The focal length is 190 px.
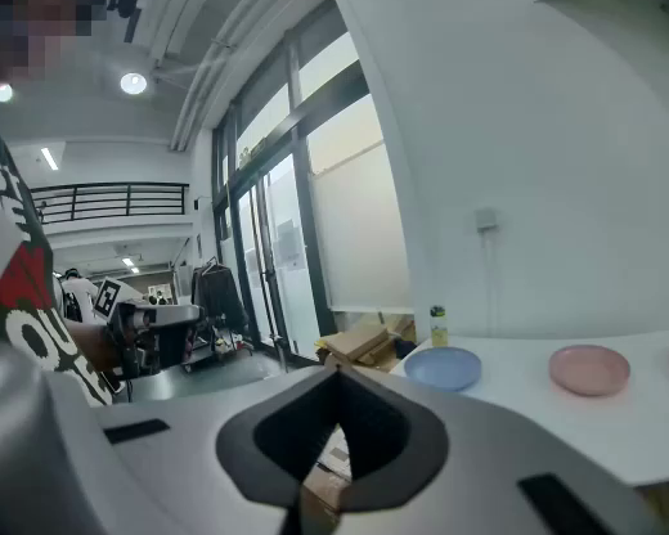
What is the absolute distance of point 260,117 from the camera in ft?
7.460

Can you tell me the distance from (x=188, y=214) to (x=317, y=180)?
397.5cm

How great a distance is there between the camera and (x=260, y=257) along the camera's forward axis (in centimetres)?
233.9

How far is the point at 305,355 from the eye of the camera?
2085mm

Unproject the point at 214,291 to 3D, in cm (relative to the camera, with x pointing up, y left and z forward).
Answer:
(-33.9, 172.8, 254.5)

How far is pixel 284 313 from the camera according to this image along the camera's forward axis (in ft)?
7.304

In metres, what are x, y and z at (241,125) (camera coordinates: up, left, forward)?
(2.417, 1.605, 2.717)

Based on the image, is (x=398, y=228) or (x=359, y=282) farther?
(x=359, y=282)

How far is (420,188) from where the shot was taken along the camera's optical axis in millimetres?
829

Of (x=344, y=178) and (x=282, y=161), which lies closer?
(x=344, y=178)

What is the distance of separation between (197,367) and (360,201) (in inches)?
118.92

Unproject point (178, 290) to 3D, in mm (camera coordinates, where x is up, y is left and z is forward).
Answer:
(-490, 3445, 3638)

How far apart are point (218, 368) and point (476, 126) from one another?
11.259ft

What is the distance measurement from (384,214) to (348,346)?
35.38 inches

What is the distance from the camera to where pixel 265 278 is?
7.465ft

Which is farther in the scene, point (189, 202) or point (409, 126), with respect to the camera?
point (189, 202)

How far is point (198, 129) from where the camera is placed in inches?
134.78

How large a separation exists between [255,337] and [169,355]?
111.35 inches

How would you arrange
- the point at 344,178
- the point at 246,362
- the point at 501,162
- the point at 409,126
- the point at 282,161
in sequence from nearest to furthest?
the point at 501,162
the point at 409,126
the point at 344,178
the point at 282,161
the point at 246,362

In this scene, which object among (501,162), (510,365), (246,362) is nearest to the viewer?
(510,365)

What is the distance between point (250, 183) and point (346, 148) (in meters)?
1.553

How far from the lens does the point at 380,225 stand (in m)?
1.321

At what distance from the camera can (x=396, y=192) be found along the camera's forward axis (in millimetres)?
887
